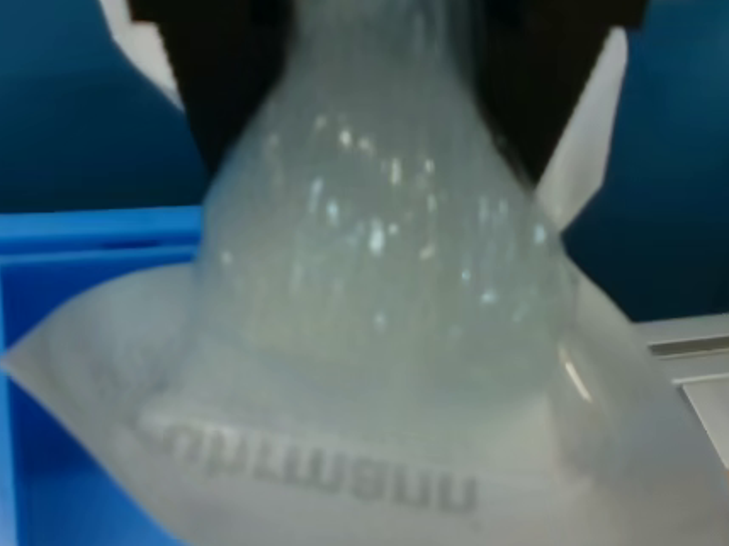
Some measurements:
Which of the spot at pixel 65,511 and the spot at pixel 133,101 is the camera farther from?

spot at pixel 133,101

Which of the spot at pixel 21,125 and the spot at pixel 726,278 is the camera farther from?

spot at pixel 726,278

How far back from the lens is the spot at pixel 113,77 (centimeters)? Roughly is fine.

44

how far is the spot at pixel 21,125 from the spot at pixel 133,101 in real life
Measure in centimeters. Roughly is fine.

5

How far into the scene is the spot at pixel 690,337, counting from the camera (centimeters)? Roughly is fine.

51

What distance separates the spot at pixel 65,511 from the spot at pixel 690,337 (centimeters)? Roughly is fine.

30

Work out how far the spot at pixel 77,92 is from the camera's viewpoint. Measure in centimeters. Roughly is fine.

44

